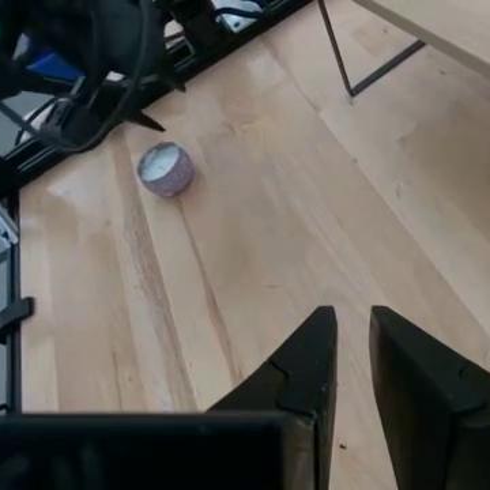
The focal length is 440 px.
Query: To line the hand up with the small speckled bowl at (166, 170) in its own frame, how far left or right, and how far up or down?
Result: 6.7 inches to the left, 1.5 inches down
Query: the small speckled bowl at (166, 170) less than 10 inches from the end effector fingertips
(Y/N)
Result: N
